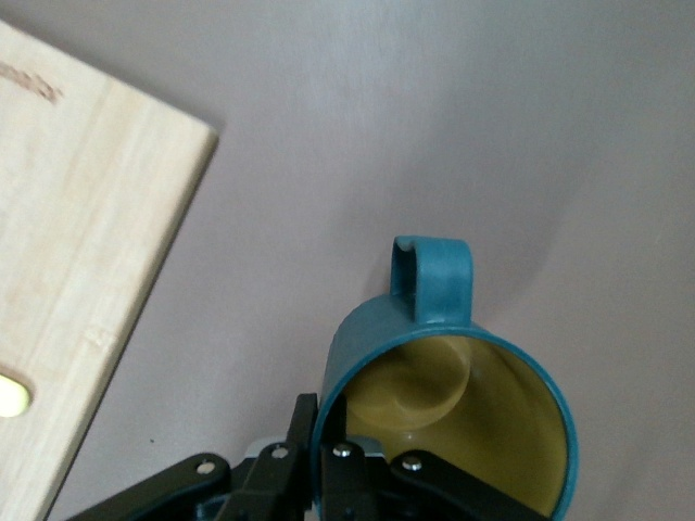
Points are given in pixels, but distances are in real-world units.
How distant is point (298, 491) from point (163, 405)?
18.8cm

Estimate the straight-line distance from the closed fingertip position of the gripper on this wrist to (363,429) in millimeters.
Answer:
46

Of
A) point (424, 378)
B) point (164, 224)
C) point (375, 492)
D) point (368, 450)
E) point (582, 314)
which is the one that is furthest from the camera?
point (582, 314)

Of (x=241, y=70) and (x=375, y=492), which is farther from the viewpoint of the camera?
(x=241, y=70)

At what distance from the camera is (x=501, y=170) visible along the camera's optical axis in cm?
25.8

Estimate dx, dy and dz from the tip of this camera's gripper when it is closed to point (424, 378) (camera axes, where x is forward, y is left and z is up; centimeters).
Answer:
(4.3, -4.7, 0.3)

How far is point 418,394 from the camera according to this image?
207mm

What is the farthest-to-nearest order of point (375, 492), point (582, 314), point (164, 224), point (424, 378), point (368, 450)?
point (582, 314), point (164, 224), point (424, 378), point (368, 450), point (375, 492)

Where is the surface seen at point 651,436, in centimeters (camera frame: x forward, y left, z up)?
(27.6, -19.9, -11.6)

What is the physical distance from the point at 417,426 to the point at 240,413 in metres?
0.124

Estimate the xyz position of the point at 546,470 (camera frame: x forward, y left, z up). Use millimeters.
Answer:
(141, -66, -70)

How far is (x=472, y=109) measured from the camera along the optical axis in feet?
0.835

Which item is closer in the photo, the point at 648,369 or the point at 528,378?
the point at 528,378

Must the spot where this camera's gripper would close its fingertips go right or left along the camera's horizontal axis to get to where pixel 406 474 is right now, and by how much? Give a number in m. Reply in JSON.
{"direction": "right", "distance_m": 0.025}

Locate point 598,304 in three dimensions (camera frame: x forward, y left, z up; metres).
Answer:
(0.267, -0.159, -0.027)

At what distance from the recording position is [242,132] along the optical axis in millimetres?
253

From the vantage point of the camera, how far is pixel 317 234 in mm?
260

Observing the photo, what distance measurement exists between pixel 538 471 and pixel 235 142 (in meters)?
0.226

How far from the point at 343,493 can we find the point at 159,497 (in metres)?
0.044

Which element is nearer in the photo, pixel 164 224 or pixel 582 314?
pixel 164 224

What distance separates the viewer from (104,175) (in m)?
0.238

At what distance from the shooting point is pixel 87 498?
273mm

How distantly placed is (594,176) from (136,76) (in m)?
0.286

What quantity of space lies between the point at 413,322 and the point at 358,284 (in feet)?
0.411

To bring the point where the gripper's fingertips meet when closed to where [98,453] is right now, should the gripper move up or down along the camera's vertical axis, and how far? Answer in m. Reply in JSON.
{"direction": "down", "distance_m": 0.064}

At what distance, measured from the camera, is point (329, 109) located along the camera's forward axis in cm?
25.3

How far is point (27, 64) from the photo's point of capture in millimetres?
230
